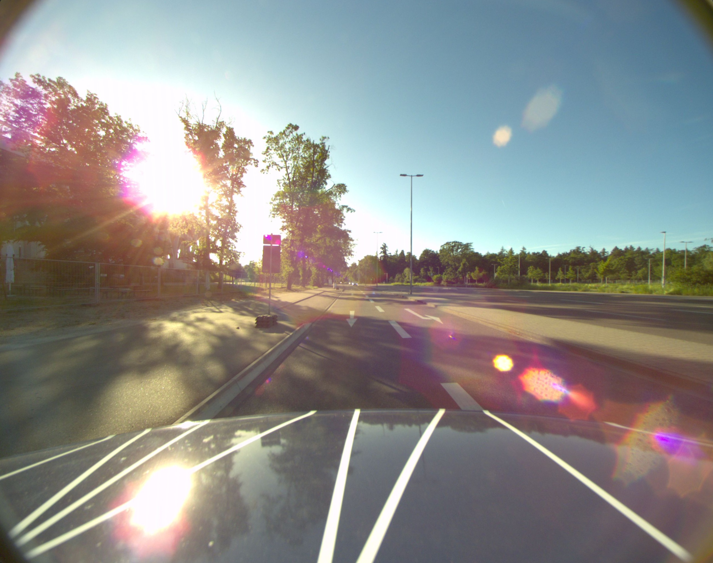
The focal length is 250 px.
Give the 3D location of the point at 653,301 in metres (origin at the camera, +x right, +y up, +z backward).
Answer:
(18.45, -1.10, -15.64)

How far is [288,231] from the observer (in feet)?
116

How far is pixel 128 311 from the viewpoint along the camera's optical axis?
35.3 feet

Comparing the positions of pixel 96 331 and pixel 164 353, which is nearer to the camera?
pixel 164 353

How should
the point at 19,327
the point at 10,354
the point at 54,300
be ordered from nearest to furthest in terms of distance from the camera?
the point at 10,354 < the point at 19,327 < the point at 54,300

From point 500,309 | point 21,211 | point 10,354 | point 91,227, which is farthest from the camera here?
point 91,227

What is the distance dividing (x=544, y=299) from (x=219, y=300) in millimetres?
22789

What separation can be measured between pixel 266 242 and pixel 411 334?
5462mm

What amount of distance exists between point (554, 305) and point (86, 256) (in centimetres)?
4024

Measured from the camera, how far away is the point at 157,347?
5.74m

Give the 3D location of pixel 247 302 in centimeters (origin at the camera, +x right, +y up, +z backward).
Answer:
(-732, -122, -1654)

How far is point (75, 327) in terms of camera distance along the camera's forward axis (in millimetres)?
7631

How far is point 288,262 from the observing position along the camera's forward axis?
34918 millimetres

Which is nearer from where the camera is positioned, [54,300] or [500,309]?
[500,309]

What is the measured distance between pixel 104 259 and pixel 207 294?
11.6 m

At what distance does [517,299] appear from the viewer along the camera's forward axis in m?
18.9

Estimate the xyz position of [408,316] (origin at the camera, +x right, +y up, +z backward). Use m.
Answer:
(2.27, -1.46, -11.22)

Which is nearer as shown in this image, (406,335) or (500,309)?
(406,335)

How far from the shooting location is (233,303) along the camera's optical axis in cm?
1558

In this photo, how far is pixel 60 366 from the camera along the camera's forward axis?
446 centimetres

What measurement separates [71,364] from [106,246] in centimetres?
2570

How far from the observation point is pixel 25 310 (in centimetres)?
1051

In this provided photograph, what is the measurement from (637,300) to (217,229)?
3572 centimetres
